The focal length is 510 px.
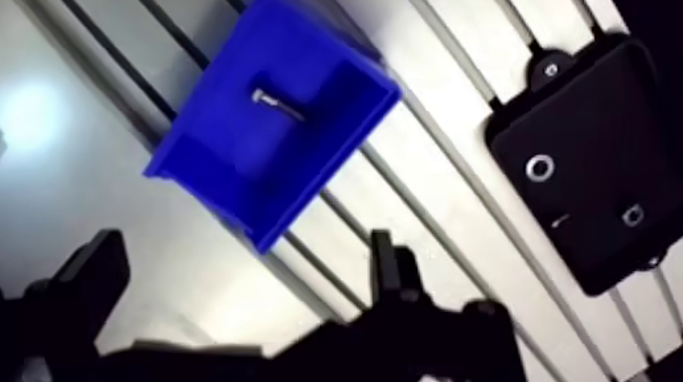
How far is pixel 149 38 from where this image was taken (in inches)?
13.91

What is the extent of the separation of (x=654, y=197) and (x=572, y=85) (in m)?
0.141

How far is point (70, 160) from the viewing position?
39.1 cm

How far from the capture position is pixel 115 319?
0.473 meters

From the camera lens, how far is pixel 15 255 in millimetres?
446

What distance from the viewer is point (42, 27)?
13.40 inches

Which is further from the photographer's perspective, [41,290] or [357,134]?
[357,134]

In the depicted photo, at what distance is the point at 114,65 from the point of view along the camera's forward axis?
0.365 meters

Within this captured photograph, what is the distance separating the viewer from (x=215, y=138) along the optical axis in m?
0.387

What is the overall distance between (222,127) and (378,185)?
0.130 meters

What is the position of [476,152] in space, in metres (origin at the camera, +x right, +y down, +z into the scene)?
(0.105, -0.030, 0.385)

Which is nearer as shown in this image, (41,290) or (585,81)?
(41,290)

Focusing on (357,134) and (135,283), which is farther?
(135,283)

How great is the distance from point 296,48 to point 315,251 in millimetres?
173

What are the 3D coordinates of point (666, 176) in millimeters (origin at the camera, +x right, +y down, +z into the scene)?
(287, -12, 380)

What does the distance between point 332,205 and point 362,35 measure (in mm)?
142

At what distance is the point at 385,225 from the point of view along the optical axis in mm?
417

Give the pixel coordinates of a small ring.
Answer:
(539,167)
